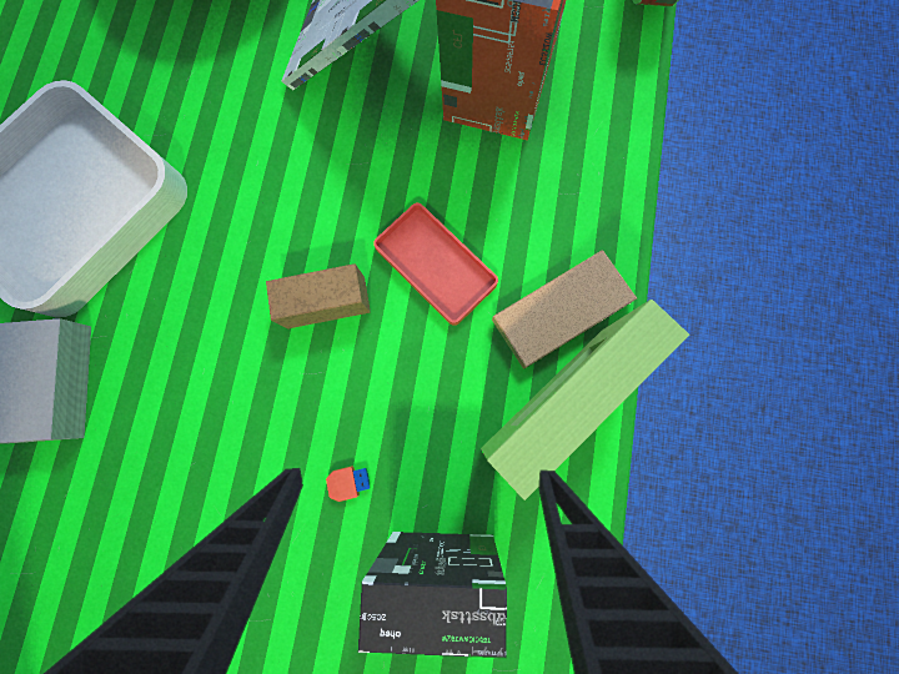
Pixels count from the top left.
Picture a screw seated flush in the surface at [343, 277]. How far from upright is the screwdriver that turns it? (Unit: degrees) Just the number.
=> 0
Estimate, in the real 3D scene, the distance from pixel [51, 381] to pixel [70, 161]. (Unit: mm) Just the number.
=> 179
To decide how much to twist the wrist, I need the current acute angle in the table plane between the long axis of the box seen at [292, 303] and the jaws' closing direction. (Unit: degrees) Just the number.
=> 11
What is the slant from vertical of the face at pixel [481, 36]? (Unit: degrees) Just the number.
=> 0
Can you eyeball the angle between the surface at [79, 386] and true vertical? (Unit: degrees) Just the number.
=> 0
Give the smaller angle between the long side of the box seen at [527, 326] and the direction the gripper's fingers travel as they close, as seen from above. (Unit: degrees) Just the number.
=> 32
